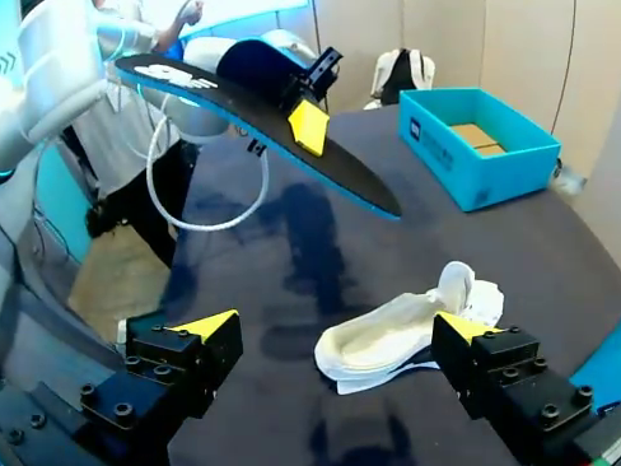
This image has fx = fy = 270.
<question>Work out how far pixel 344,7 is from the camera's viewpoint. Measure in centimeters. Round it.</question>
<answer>136 cm</answer>
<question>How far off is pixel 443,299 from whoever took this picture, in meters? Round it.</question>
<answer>0.30 m</answer>
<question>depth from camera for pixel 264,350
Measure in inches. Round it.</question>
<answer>15 in</answer>
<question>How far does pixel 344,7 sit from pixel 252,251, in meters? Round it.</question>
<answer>1.83 m</answer>
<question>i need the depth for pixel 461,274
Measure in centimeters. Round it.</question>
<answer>25 cm</answer>
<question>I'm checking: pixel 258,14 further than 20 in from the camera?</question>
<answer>yes</answer>
